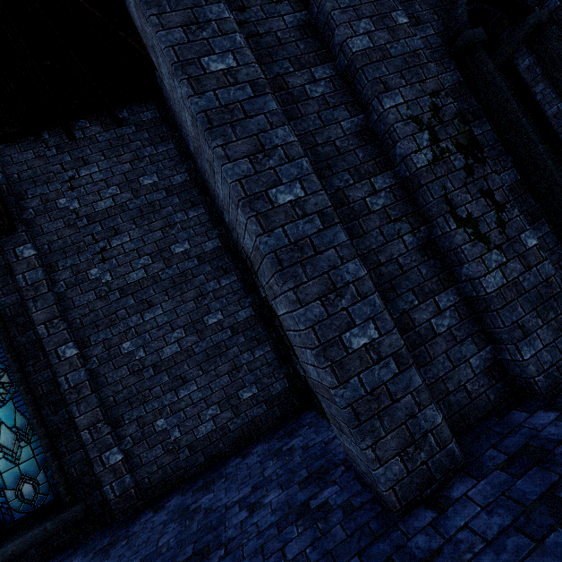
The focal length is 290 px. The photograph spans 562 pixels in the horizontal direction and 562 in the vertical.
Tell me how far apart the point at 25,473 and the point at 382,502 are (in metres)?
5.98

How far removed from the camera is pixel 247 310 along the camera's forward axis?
18.7ft

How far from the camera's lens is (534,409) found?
2798 millimetres

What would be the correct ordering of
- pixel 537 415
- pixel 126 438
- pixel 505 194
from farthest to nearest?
1. pixel 126 438
2. pixel 505 194
3. pixel 537 415

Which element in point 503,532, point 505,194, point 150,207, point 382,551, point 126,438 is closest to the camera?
point 503,532

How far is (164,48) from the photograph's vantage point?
2.75 meters

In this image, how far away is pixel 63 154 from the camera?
5.58m

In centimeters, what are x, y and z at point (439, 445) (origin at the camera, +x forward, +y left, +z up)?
(255, -141, -146)

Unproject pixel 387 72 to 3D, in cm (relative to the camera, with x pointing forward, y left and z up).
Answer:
(320, -120, 234)

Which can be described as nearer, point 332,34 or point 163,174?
point 332,34

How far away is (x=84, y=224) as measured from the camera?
543 centimetres

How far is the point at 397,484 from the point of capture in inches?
95.4

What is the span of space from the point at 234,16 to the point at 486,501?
17.3 feet

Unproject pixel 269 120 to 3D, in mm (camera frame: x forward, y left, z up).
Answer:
(2809, 111, 1579)

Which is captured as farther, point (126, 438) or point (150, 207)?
point (150, 207)

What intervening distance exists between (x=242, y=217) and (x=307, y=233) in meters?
0.64

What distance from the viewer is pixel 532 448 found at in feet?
7.88

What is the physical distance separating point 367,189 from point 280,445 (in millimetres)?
4049

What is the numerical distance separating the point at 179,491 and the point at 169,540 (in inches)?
47.6

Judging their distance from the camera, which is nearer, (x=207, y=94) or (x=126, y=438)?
(x=207, y=94)

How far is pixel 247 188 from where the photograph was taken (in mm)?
2640

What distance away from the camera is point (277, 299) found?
2905 mm

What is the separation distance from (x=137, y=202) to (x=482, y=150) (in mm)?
5694
